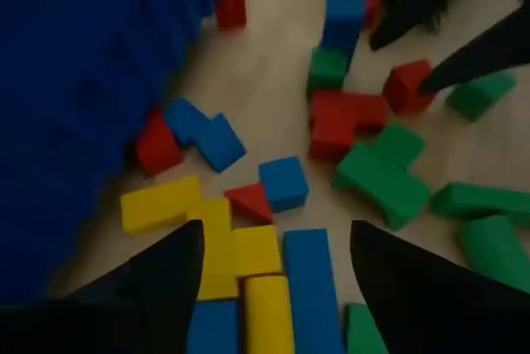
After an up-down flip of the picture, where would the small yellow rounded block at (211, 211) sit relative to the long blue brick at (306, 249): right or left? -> left
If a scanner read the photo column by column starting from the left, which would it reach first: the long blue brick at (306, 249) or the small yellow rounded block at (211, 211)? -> the small yellow rounded block
